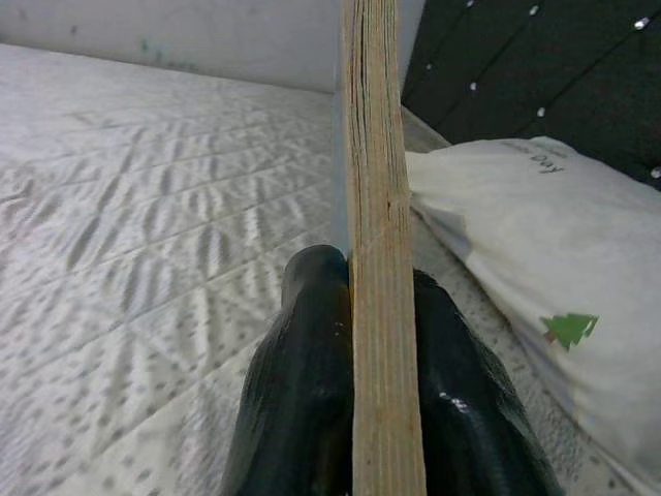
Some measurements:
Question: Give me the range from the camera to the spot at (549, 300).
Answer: 17.4 in.

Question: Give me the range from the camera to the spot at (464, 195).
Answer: 24.4 in.

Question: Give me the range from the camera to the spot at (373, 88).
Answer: 3.1 in.

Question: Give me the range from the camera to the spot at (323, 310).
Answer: 2.7 in.

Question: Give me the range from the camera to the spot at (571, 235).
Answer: 18.7 in.

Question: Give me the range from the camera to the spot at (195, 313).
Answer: 17.2 in.

